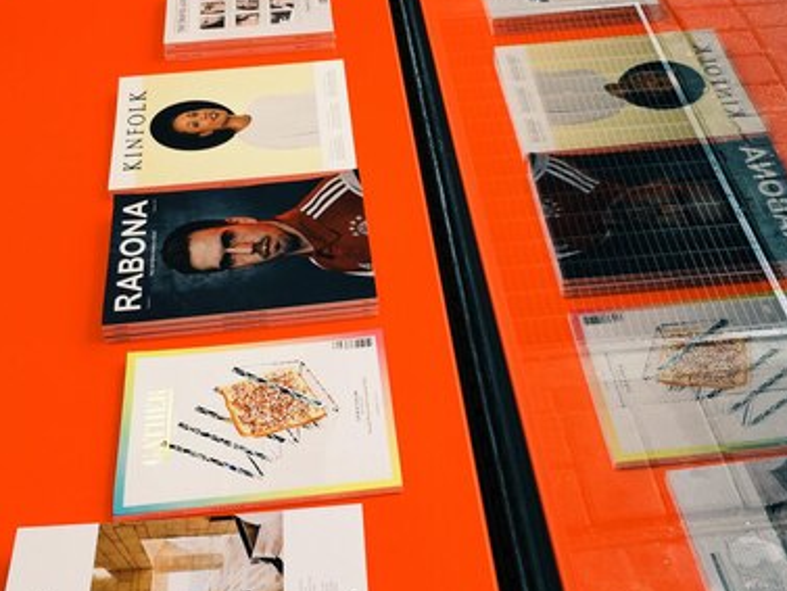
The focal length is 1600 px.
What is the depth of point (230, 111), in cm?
161.9
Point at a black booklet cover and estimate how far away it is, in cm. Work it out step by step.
Pixel: (236, 255)
Opposite edges: (107, 272), (366, 237)
Size in the image = √((366 − 107)² + (272 − 237)²) = 261 px
Actual size ≈ 23.7 cm
Depth = focal length × actual size / size in the image = 1600 × 23.7 / 261 = 145.3 cm
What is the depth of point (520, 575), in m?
1.237
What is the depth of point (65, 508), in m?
1.249
